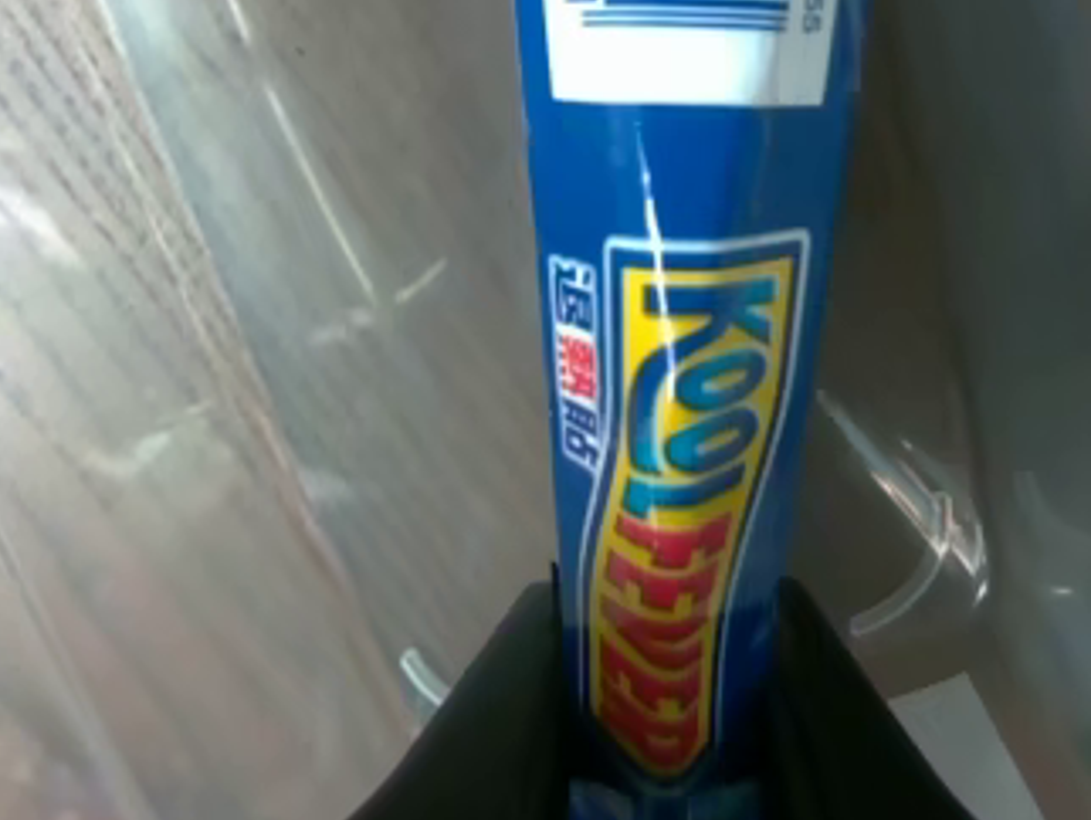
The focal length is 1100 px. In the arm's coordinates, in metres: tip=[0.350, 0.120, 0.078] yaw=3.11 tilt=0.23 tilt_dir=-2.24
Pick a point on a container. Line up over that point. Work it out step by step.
Container: pixel (72, 469)
Where the gripper would land: (658, 666)
Gap right in the picture: about -0.084 m
Gap up in the picture: about -0.020 m, ignoring height (the point only appears above the landing spot because of the viewpoint)
Picture right, in the arm's axes = (cos(yaw), sin(yaw)) = (cos(3.11), sin(3.11)) = (-1.000, 0.032)
Picture up, in the arm's axes = (-sin(yaw), cos(yaw)) = (-0.032, -1.000)
Move = gap right * picture right + gap up * picture up = -0.084 * (-1.000, 0.032) + (-0.020) * (-0.032, -1.000) = (0.085, 0.017) m
Goal = tip + move = (0.350, 0.120) + (0.085, 0.017) = (0.435, 0.137) m
Distance to move = sqrt(0.085^2 + 0.017^2) = 0.087 m
Lined up to begin with (within 0.02 m)? 0.087 >= 0.02, so no
